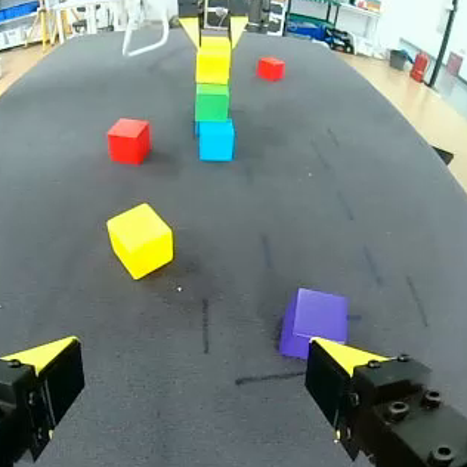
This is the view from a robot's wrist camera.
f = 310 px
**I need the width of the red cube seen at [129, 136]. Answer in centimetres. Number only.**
3.8

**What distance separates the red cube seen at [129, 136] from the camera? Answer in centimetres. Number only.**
25.7

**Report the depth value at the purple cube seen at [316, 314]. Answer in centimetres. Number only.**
15.1

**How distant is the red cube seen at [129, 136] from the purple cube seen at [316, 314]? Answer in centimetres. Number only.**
20.6

